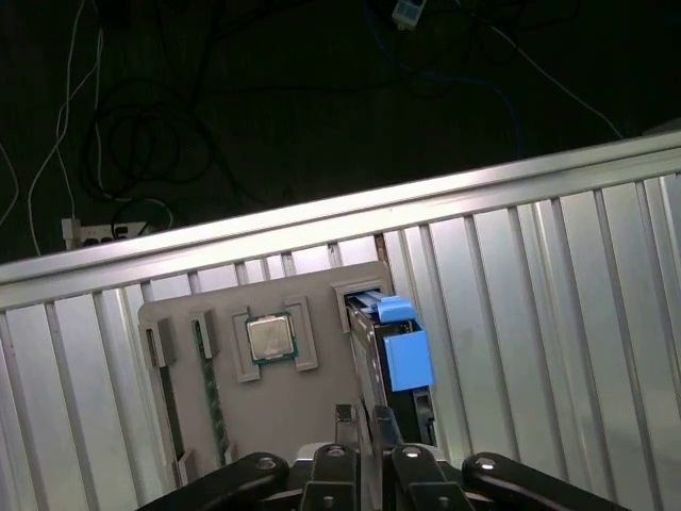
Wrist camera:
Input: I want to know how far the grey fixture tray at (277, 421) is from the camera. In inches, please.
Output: approx. 14 inches
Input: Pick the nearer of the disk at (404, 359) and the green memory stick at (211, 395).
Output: the disk
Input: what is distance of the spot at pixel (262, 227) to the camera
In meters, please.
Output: approx. 0.35 meters
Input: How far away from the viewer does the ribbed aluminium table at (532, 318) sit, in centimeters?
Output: approx. 37 centimeters
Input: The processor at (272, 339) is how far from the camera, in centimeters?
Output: approx. 33 centimeters
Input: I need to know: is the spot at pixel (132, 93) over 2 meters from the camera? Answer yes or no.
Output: no
